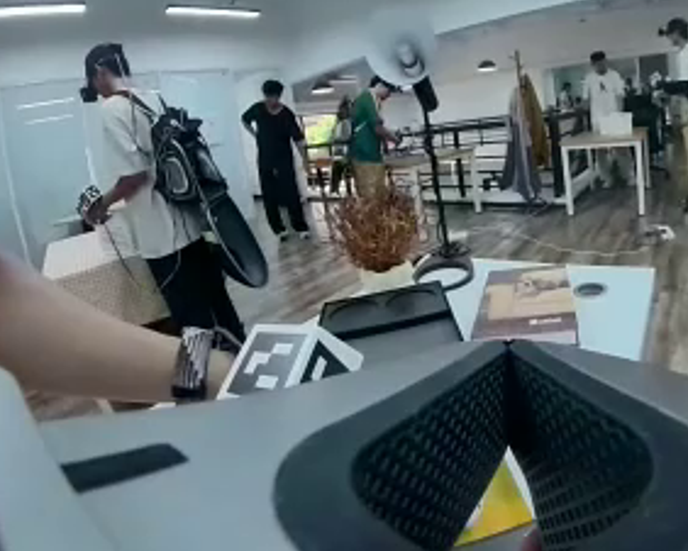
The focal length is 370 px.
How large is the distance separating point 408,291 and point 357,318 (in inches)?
3.76

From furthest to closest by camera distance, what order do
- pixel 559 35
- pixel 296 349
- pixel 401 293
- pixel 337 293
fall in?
pixel 559 35 > pixel 337 293 > pixel 401 293 > pixel 296 349

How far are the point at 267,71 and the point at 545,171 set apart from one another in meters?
4.862

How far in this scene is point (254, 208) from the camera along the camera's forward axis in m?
6.220

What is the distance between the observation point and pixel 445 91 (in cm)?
617.4

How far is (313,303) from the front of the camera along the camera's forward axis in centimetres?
284.1

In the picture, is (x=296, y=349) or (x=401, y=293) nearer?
(x=296, y=349)

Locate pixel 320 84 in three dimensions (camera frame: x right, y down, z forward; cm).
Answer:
(-56.0, -306.6, 584.4)

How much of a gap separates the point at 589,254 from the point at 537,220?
97.8 cm

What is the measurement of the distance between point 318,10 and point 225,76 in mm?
1773

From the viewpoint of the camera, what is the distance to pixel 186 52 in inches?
202.66

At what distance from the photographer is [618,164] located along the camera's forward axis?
3.406 meters

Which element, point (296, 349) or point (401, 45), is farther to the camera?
point (401, 45)

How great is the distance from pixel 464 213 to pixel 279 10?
15.447ft

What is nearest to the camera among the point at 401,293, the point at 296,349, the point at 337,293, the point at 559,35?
the point at 296,349

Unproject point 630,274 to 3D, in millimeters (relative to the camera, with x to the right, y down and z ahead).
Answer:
(530, 30, 573)

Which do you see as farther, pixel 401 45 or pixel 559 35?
pixel 559 35

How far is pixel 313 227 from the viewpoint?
15.696ft

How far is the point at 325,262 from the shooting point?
11.642 feet

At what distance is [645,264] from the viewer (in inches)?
73.69

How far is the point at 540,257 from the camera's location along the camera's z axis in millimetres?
2490

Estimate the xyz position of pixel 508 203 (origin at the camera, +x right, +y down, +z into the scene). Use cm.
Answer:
(179.2, -75.6, 381.5)

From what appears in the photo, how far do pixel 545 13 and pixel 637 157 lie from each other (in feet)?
6.127
